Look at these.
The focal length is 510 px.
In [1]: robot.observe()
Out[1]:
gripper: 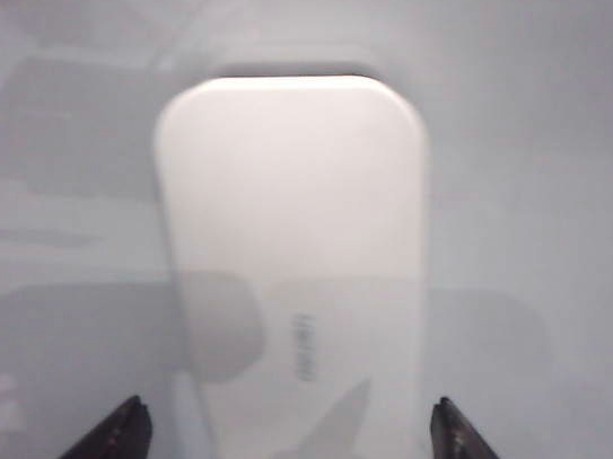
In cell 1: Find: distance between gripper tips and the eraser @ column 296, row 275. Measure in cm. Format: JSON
{"value_cm": 4.2}
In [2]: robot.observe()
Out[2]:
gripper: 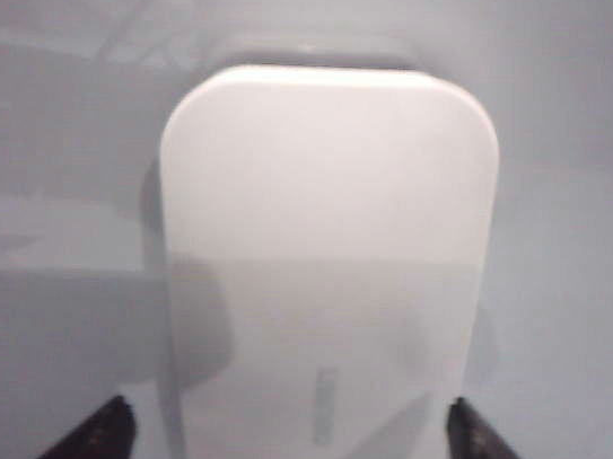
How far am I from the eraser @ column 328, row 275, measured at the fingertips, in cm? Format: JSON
{"value_cm": 2.7}
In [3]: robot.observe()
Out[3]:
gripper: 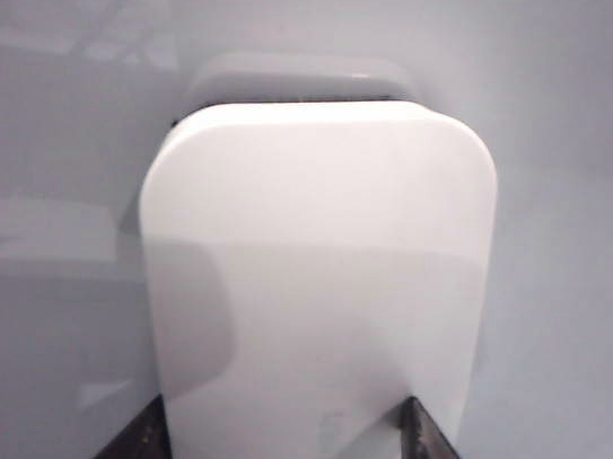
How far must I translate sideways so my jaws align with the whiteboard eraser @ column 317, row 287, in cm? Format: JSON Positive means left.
{"left_cm": -0.5}
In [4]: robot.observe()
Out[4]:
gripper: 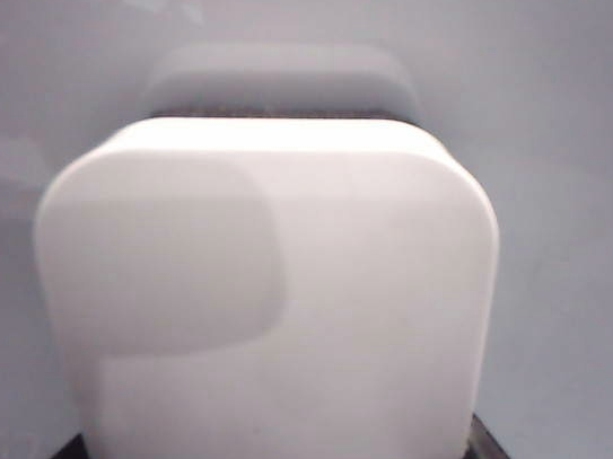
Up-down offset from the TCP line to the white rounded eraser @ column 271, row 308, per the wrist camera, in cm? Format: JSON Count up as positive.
{"up_cm": 3.5}
